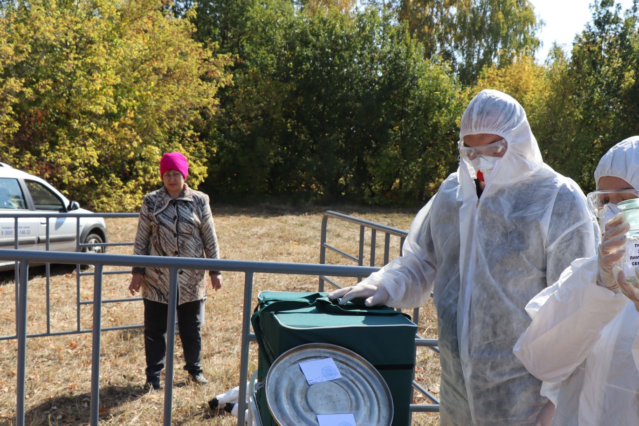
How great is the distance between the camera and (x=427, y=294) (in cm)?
258

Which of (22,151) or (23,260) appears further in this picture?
(22,151)

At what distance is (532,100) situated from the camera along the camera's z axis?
1004 inches

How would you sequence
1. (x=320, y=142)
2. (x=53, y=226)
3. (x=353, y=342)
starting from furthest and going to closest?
1. (x=320, y=142)
2. (x=53, y=226)
3. (x=353, y=342)

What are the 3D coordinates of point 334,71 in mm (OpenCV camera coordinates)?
(561, -5115, 23161)

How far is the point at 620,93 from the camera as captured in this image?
22.8 metres

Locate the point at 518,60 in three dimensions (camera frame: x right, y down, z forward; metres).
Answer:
(8.81, -6.71, 28.12)

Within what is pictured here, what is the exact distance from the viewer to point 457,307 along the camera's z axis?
7.70ft

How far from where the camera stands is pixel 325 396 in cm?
193

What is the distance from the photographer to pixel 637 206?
1.31 m

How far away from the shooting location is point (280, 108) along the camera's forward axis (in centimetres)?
2358

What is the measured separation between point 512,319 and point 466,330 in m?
0.18

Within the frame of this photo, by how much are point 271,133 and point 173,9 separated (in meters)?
7.45

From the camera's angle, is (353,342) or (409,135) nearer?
(353,342)

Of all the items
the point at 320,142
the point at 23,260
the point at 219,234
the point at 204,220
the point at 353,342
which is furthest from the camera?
the point at 320,142

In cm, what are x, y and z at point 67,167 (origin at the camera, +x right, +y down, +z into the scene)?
(-644, -117, 1650)

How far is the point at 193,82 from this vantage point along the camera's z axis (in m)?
20.1

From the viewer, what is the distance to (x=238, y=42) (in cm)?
2576

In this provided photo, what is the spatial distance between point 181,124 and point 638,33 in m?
16.7

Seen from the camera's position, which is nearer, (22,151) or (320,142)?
(22,151)

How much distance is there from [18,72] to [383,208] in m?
12.6

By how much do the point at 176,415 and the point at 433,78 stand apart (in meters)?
20.8

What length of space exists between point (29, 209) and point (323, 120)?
15628 millimetres
